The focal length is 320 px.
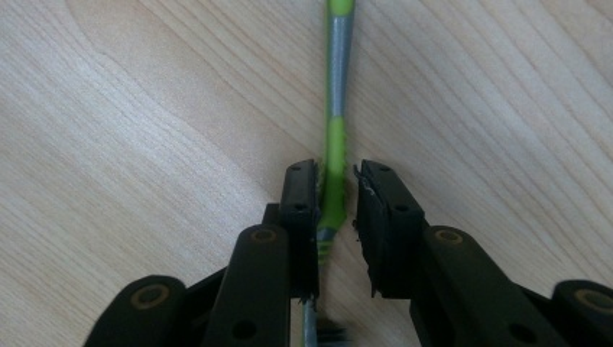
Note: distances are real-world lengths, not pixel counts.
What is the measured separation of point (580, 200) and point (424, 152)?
0.061 metres

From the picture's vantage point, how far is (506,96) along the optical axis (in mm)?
110

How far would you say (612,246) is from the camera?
11.7cm

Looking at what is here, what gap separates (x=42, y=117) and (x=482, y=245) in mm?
166

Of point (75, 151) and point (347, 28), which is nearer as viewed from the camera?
point (347, 28)

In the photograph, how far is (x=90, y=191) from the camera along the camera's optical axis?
0.114 meters

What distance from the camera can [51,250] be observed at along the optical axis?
0.384ft

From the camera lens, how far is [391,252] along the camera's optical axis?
74 millimetres

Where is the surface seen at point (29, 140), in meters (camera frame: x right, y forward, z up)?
(-0.099, 0.112, 0.012)

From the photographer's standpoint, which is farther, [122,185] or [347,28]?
[122,185]

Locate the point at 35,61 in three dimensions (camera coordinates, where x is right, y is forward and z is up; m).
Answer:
(-0.094, 0.108, 0.039)

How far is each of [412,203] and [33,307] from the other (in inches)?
5.68

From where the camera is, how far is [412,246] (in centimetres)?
7.3

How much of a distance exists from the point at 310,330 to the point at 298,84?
0.089 meters

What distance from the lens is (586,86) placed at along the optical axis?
110mm

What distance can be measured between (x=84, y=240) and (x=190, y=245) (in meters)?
0.040

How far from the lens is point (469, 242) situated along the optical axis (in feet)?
0.219

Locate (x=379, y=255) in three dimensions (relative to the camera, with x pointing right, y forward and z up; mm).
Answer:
(18, 77, -20)

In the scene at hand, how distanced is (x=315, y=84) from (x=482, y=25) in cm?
6.1

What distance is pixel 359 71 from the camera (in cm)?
10.9
